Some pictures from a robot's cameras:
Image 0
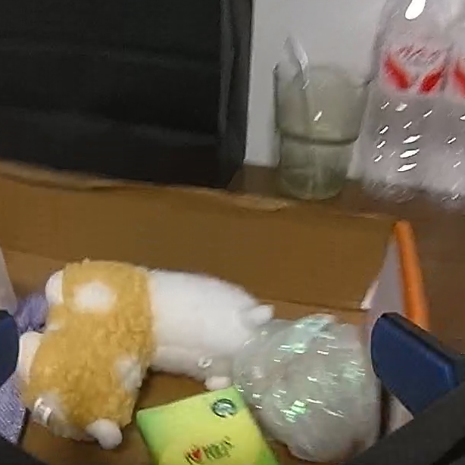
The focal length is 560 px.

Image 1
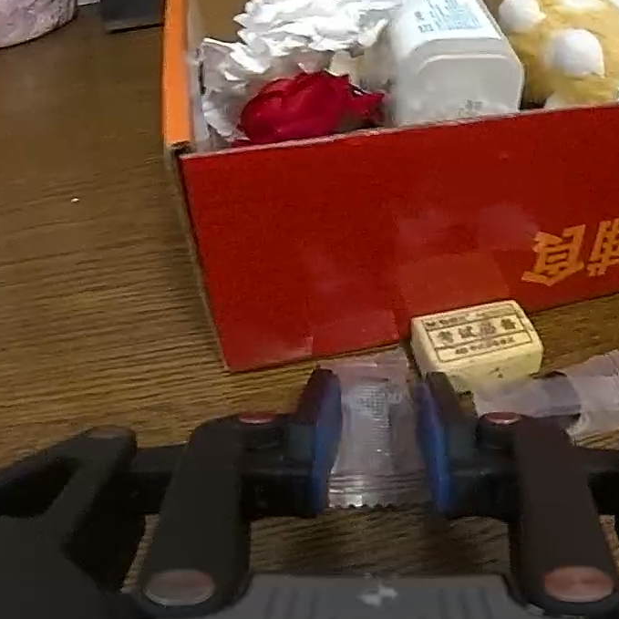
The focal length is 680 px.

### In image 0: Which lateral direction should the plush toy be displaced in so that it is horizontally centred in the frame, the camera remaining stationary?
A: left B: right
B

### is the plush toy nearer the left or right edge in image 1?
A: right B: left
A

